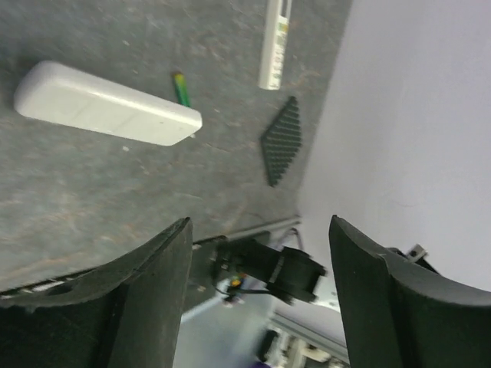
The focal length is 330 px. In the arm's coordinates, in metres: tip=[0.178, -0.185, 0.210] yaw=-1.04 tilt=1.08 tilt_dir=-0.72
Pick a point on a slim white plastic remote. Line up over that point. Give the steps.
Slim white plastic remote: pixel (63, 96)
Spot straight below the gripper: (11, 133)
Offset right in the image ≈ 0.021 m
Offset up in the image ≈ 0.028 m
Image right, in the arm's axes = (cos(yaw), sin(yaw)) = (cos(-1.04), sin(-1.04)) = (0.506, -0.862)
Image up, in the arm's axes = (-sin(yaw), cos(yaw)) = (0.862, 0.506)
Move = offset right × image right + offset up × image up = 0.021 × (0.506, -0.862) + 0.028 × (0.862, 0.506) = (0.035, -0.004) m
Target = tip + move = (0.178, -0.185) + (0.035, -0.004) = (0.213, -0.189) m
Distance to move = √(0.035² + (-0.004)²) = 0.035 m
Already lined up (within 0.02 m)? 0.035 ≥ 0.02, so no
